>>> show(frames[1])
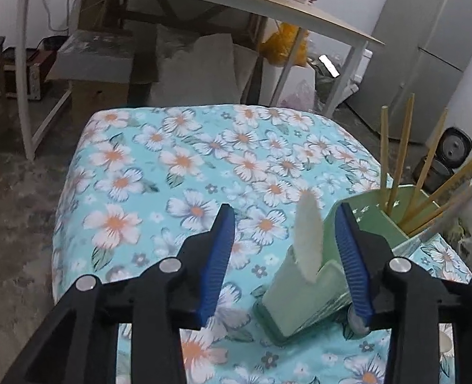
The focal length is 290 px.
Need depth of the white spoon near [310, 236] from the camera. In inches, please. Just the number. 7.2
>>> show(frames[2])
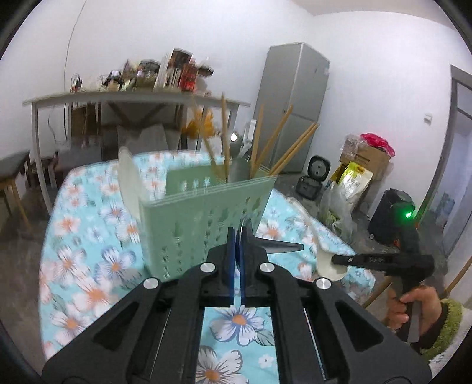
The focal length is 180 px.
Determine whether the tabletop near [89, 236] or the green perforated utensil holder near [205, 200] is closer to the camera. green perforated utensil holder
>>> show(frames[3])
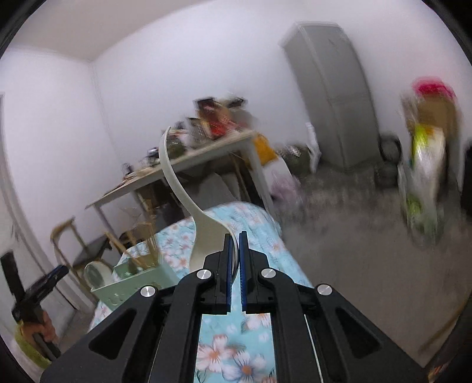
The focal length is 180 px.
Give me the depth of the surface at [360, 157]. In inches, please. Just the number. 62.8
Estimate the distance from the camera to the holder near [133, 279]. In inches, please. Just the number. 10.1
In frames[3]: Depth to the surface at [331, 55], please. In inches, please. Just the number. 47.3
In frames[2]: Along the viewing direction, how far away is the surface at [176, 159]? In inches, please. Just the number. 21.6
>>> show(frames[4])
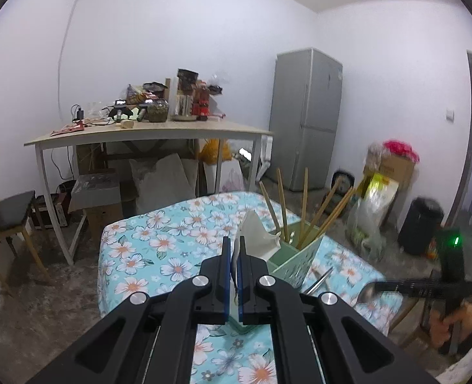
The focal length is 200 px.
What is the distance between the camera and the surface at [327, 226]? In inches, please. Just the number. 12.8
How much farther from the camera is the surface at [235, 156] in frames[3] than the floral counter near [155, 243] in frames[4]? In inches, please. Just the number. 58.2
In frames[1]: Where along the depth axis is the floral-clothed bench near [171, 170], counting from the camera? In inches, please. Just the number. 16.5
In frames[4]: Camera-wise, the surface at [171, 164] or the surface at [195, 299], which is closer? surface at [195, 299]
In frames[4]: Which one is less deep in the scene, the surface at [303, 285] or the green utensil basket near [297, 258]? green utensil basket near [297, 258]
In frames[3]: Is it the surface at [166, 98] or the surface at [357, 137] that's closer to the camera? surface at [357, 137]
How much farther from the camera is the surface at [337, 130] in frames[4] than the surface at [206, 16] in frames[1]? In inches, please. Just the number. 29.9
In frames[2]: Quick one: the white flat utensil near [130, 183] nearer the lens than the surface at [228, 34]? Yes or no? yes
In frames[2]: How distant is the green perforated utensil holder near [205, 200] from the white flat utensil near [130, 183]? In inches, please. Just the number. 3.0
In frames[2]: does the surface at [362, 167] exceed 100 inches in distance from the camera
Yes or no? no
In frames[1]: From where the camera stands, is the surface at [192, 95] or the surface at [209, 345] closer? surface at [209, 345]
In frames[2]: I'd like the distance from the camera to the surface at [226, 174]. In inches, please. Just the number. 10.2
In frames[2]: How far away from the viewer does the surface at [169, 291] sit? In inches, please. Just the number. 2.4
